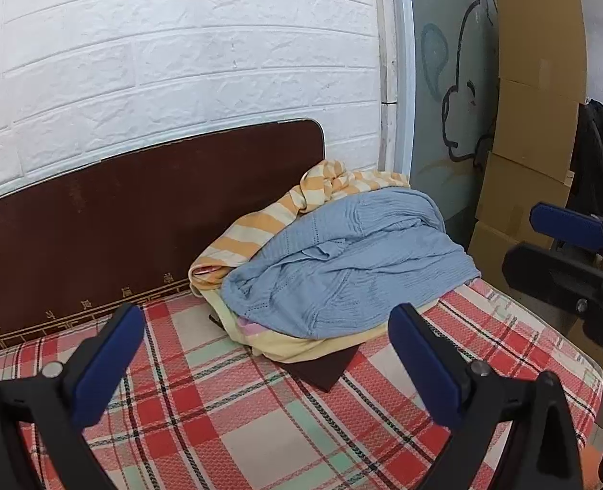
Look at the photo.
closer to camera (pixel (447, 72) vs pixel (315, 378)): pixel (315, 378)
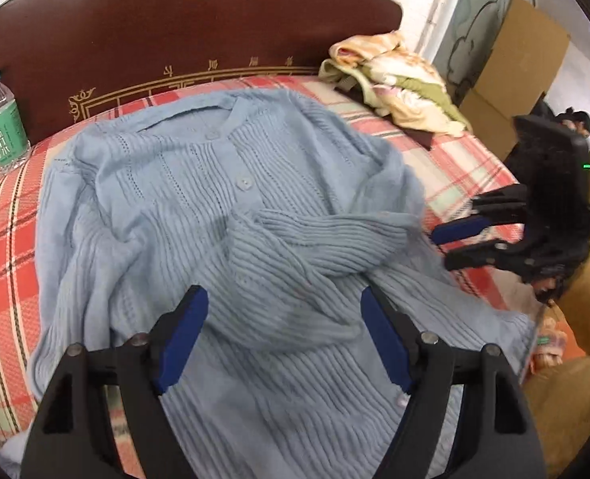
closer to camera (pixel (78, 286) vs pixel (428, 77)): pixel (78, 286)
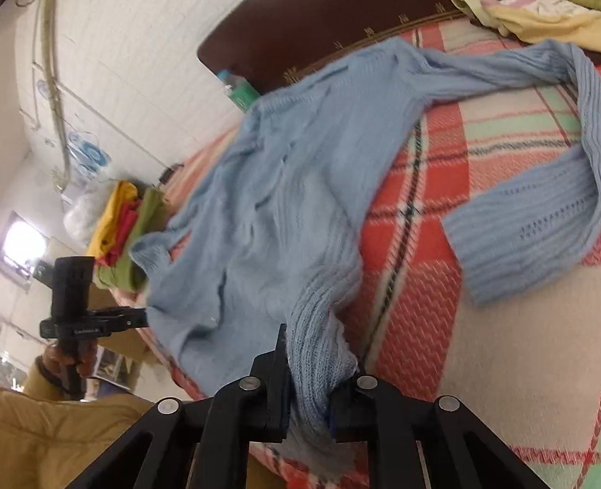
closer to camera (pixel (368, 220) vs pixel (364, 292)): pixel (364, 292)
